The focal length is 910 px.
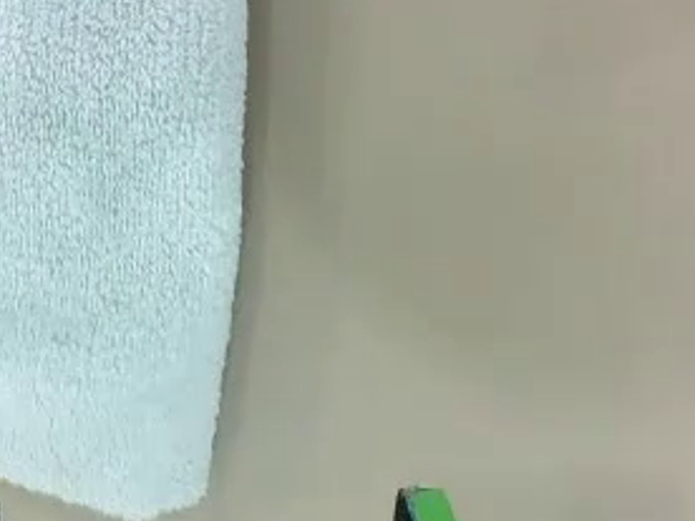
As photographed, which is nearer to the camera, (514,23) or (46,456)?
(514,23)

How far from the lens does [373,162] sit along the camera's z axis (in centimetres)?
22.4

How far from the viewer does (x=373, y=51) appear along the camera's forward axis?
21.5cm

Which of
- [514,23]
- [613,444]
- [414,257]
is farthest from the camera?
[613,444]

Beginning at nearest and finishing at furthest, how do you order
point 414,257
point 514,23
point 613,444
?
point 514,23 → point 414,257 → point 613,444

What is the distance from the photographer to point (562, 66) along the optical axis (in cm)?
21.7

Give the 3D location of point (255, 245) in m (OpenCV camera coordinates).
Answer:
(-0.023, -0.004, 0.231)

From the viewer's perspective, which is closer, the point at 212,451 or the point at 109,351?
the point at 109,351

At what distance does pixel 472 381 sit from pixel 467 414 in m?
0.010

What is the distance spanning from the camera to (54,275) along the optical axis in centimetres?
22.3

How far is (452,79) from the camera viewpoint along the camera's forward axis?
0.218 meters

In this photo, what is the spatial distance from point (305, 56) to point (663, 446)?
151 millimetres

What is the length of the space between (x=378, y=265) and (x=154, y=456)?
3.18 inches

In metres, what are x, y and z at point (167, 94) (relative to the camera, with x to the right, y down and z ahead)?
(-0.041, -0.039, 0.208)

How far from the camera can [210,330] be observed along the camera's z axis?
230 mm

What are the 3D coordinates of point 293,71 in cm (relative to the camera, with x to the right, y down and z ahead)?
(-1.2, -4.5, 21.6)

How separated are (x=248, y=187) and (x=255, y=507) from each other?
9.7 centimetres

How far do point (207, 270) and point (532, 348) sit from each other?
90 mm

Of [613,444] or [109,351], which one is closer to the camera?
[109,351]

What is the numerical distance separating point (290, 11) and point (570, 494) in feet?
0.519

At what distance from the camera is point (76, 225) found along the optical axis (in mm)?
219

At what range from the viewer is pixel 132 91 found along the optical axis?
207mm

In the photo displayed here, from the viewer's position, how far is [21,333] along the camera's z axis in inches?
8.96
